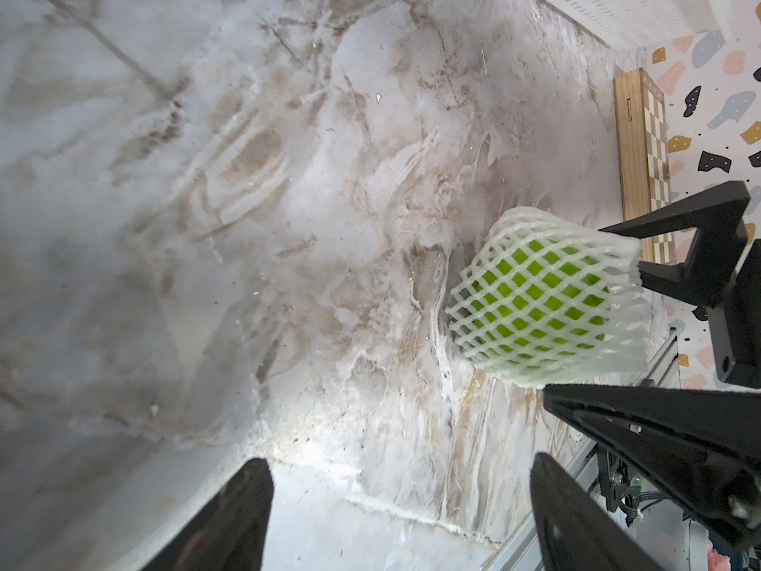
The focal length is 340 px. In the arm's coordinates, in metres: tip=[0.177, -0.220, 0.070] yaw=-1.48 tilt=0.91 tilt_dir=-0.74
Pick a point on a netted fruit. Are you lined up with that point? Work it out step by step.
Netted fruit: pixel (538, 300)
Spot straight below the gripper: (306, 425)
Gap right in the picture: about 0.093 m
Gap up in the picture: about 0.047 m
Picture right, in the arm's axes = (cos(yaw), sin(yaw)) = (cos(-1.48), sin(-1.48)) = (0.091, -0.996)
Picture up, in the arm's axes = (-sin(yaw), cos(yaw)) = (0.996, 0.091)
Move = gap right * picture right + gap up * picture up = 0.093 * (0.091, -0.996) + 0.047 * (0.996, 0.091) = (0.055, -0.088) m
Target = tip + move = (0.177, -0.220) + (0.055, -0.088) = (0.232, -0.308) m
Length of the move = sqrt(0.055^2 + (-0.088)^2) = 0.104 m
Lined up (within 0.02 m)? 0.104 >= 0.02, so no
